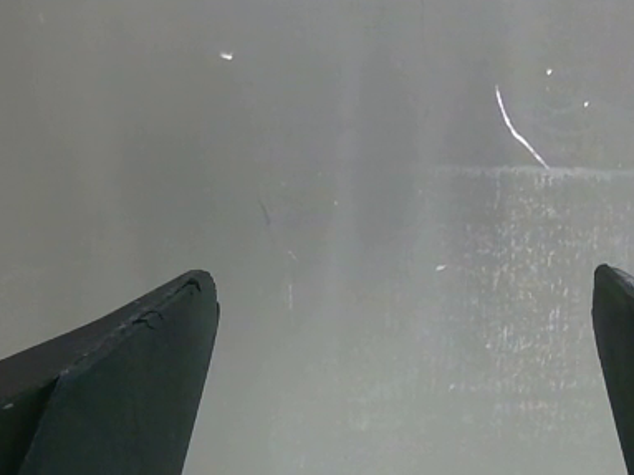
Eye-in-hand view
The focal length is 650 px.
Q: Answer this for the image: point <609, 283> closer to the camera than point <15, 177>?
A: yes
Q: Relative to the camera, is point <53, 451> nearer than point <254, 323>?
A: yes
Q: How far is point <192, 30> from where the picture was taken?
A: about 249 millimetres
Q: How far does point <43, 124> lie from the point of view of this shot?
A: about 253 millimetres
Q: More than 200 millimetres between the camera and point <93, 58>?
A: yes
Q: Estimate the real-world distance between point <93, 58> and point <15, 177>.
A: about 53 millimetres
